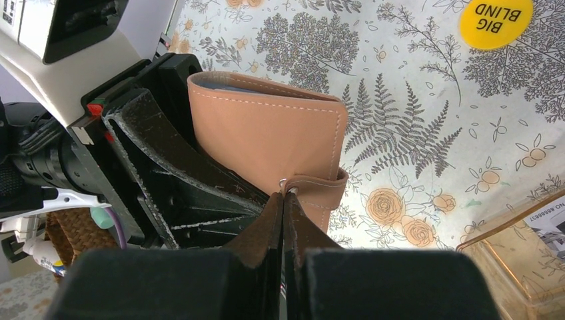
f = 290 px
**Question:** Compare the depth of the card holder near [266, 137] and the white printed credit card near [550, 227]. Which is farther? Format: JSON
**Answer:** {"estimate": "white printed credit card"}

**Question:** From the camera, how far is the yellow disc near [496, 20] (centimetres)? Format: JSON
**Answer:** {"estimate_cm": 24.0}

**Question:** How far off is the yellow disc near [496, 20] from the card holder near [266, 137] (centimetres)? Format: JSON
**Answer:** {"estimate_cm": 24.0}

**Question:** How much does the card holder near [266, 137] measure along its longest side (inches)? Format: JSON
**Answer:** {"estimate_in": 3.6}

